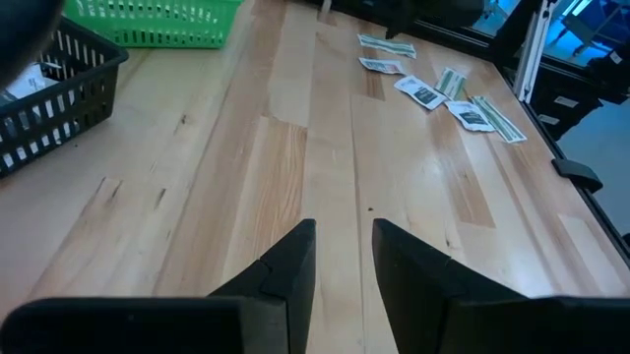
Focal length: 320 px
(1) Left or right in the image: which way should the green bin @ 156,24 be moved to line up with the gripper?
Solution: right
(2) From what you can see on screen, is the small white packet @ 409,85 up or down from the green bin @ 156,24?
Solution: down
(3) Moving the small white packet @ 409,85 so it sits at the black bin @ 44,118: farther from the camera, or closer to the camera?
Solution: closer
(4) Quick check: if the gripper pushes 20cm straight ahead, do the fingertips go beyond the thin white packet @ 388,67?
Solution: no
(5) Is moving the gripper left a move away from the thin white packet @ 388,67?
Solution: yes
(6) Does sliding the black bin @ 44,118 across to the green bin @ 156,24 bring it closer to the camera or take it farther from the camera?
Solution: farther
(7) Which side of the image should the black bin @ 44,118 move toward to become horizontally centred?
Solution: right
